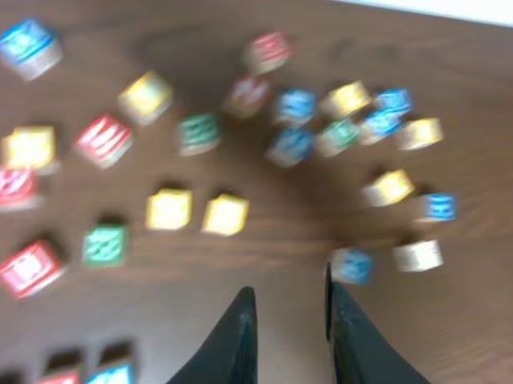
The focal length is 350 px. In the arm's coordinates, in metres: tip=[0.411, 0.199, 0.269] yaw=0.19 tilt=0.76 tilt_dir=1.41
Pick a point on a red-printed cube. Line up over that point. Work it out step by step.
Red-printed cube: pixel (104, 140)
Going straight down, the gripper lands at: (200, 295)
Error right in the image ≈ -0.101 m
Error up in the image ≈ 0.139 m
Image right, in the arm's axes = (cos(yaw), sin(yaw)) = (cos(0.19), sin(0.19)) = (0.982, 0.189)
Image up, in the arm's axes = (-sin(yaw), cos(yaw)) = (-0.189, 0.982)
Move = error right × image right + error up × image up = -0.101 × (0.982, 0.189) + 0.139 × (-0.189, 0.982) = (-0.125, 0.117) m
New position = tip + move = (0.411, 0.199) + (-0.125, 0.117) = (0.286, 0.316) m
Distance to move = √((-0.125)² + 0.117²) = 0.171 m
Lined up to begin with (within 0.02 m)? 0.171 ≥ 0.02, so no
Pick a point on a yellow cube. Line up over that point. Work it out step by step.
Yellow cube: pixel (228, 208)
Going straight down, the gripper lands at: (200, 295)
Error right in the image ≈ 0.018 m
Error up in the image ≈ 0.084 m
Image right, in the arm's axes = (cos(yaw), sin(yaw)) = (cos(0.19), sin(0.19)) = (0.982, 0.189)
Image up, in the arm's axes = (-sin(yaw), cos(yaw)) = (-0.189, 0.982)
Move = error right × image right + error up × image up = 0.018 × (0.982, 0.189) + 0.084 × (-0.189, 0.982) = (0.002, 0.086) m
New position = tip + move = (0.411, 0.199) + (0.002, 0.086) = (0.413, 0.285) m
Distance to move = √(0.002² + 0.086²) = 0.086 m
Lined up to begin with (within 0.02 m)? 0.086 ≥ 0.02, so no
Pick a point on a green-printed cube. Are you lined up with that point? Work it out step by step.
Green-printed cube: pixel (104, 250)
Going straight down, the gripper lands at: (200, 295)
Error right in the image ≈ -0.087 m
Error up in the image ≈ 0.038 m
Image right, in the arm's axes = (cos(yaw), sin(yaw)) = (cos(0.19), sin(0.19)) = (0.982, 0.189)
Image up, in the arm's axes = (-sin(yaw), cos(yaw)) = (-0.189, 0.982)
Move = error right × image right + error up × image up = -0.087 × (0.982, 0.189) + 0.038 × (-0.189, 0.982) = (-0.093, 0.021) m
New position = tip + move = (0.411, 0.199) + (-0.093, 0.021) = (0.318, 0.220) m
Distance to move = √((-0.093)² + 0.021²) = 0.095 m
Lined up (within 0.02 m)? 0.095 ≥ 0.02, so no
